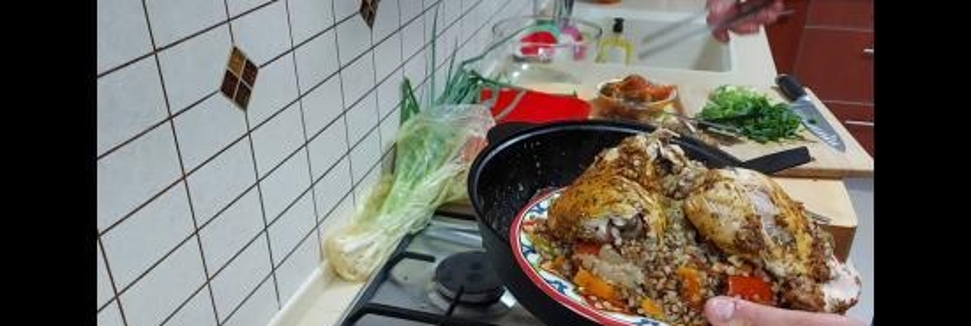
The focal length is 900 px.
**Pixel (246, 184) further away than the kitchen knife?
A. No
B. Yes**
A.

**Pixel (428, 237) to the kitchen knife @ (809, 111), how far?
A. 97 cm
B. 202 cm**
A.

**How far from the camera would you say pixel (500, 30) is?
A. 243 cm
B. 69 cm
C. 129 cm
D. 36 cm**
A.

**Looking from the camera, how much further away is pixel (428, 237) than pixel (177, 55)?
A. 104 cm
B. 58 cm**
B.

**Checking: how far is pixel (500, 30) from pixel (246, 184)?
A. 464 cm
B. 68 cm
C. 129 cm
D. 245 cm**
C.

